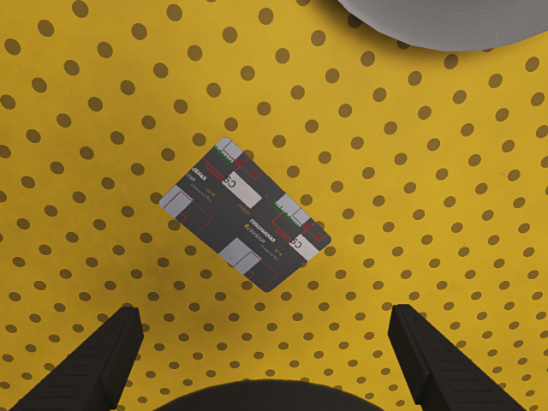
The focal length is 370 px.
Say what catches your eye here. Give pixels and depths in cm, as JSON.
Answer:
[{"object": "card", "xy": [245, 216], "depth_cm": 20.5}]

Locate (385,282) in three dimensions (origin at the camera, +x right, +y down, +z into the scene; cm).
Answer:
(6.9, 4.8, 22.9)

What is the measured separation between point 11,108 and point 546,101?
0.265 m

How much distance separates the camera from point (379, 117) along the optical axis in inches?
7.36

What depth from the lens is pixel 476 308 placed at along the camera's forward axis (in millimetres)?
240

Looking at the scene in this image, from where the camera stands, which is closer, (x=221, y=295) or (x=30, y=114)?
(x=30, y=114)

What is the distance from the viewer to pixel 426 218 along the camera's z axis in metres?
0.212

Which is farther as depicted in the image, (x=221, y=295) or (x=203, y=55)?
(x=221, y=295)

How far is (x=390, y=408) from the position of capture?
0.276 meters

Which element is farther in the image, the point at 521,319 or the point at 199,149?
the point at 521,319

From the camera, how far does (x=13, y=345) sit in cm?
23.5

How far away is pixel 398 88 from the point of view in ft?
0.596

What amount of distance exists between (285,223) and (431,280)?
0.331ft

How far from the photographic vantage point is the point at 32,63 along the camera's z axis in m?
0.170

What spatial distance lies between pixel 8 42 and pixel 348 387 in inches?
11.24

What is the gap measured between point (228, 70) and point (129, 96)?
49 mm

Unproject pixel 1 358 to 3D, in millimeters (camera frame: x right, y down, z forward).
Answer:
(-177, 99, 239)

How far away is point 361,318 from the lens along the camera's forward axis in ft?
0.785
